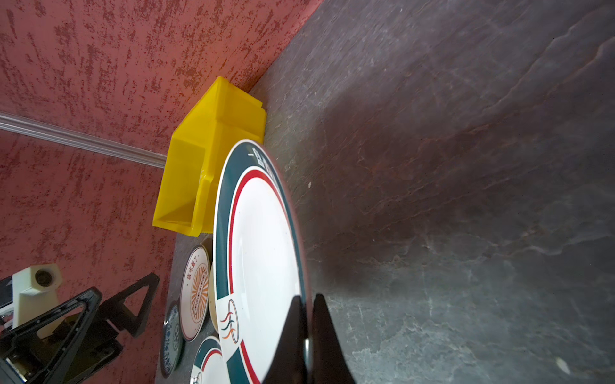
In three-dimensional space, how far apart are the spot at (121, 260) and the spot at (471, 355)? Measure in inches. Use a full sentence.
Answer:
Measured in 3D, the distance from the spot at (121, 260) to the spot at (471, 355) is 34.0 inches.
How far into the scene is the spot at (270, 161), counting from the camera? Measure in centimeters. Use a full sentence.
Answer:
Relative to the camera, the spot at (270, 161) sits at a depth of 11.7 centimeters.
